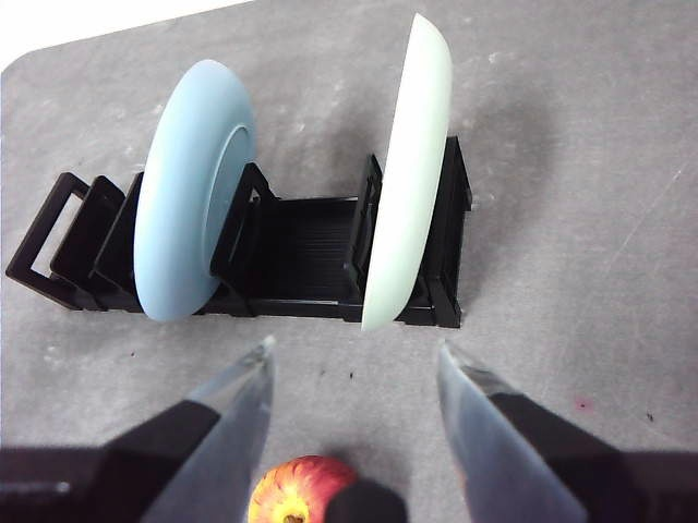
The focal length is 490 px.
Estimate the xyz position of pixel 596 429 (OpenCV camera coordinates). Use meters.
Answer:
(0.149, 0.107, 0.310)

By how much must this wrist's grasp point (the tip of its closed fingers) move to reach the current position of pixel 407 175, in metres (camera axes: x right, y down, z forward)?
(0.024, -0.066, 0.100)

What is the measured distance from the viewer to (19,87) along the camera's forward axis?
84.9 cm

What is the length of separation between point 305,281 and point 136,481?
37.5cm

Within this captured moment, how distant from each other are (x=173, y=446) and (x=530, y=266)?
1.122 feet

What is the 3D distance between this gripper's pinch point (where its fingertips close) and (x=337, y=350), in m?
0.269

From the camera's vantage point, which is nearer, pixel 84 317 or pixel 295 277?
pixel 295 277

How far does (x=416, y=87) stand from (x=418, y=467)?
0.245 m

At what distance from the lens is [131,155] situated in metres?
0.632

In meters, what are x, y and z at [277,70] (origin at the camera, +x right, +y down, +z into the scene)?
(-0.101, -0.238, 0.619)

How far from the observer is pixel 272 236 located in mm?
467

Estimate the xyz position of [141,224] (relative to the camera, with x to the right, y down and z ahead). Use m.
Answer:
(-0.127, -0.021, 0.289)

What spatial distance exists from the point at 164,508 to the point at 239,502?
0.036m

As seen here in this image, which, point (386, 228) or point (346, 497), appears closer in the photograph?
point (346, 497)

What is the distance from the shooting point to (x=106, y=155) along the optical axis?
651 millimetres

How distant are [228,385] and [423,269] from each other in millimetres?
226

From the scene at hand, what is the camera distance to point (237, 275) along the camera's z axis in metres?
0.416

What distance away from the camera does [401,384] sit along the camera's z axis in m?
0.367

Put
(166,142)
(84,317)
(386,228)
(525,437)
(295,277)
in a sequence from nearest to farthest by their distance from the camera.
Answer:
(525,437) < (386,228) < (166,142) < (295,277) < (84,317)

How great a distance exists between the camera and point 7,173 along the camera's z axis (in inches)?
28.05

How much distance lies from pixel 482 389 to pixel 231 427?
51 mm

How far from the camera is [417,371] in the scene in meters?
0.368

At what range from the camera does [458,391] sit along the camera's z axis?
109 millimetres

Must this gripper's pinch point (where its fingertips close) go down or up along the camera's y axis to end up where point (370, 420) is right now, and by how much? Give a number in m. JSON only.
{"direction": "down", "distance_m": 0.092}

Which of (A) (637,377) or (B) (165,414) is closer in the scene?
(B) (165,414)

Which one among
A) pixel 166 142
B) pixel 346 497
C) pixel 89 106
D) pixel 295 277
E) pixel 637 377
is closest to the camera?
pixel 346 497

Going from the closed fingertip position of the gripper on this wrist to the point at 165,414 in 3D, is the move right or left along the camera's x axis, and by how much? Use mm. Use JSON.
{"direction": "left", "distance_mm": 35}
